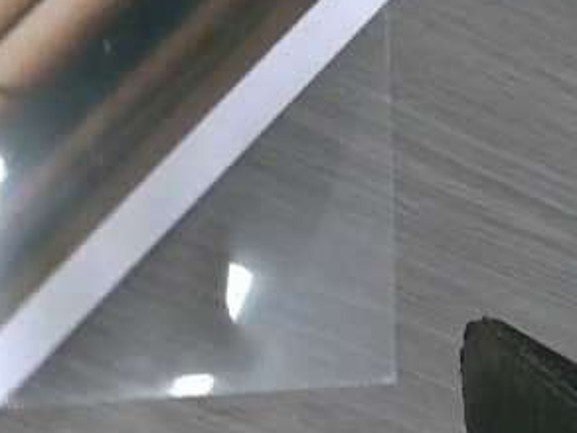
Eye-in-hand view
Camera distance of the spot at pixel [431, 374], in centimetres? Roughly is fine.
30
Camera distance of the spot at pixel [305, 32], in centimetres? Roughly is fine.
29
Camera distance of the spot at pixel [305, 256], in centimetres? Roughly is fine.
29
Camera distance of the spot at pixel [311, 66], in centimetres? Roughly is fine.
29
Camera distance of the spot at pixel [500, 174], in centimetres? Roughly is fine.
31
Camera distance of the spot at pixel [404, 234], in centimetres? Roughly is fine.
30
